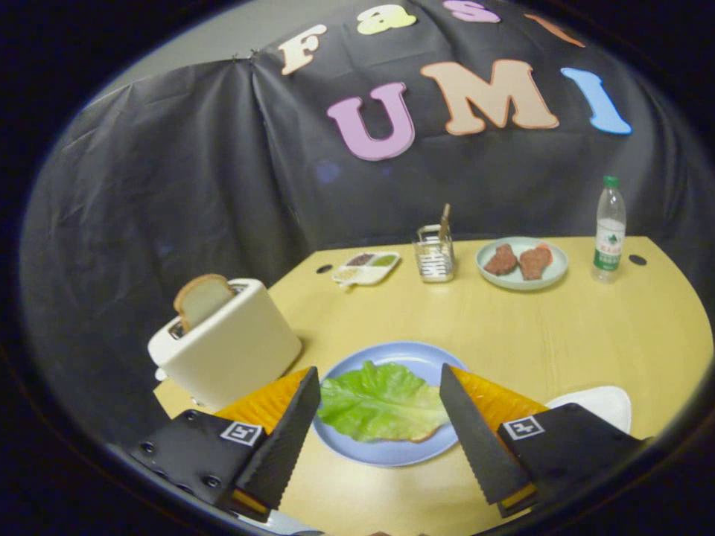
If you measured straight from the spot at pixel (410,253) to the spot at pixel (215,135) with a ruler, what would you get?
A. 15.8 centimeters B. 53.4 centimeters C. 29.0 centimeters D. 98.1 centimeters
D. 98.1 centimeters
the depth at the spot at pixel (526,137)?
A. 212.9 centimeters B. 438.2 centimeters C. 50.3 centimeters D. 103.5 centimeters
C. 50.3 centimeters
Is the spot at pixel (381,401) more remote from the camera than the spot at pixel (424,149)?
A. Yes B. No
B. No
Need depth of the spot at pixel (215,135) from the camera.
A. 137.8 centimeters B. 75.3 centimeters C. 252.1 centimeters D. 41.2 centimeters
B. 75.3 centimeters
